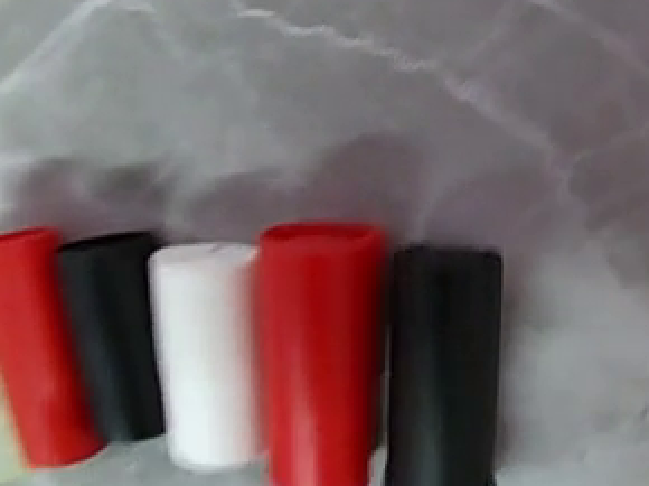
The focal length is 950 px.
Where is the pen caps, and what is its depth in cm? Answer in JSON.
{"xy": [236, 350], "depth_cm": 13.2}
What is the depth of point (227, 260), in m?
0.132
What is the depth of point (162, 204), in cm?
14.7
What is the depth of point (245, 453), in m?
0.134
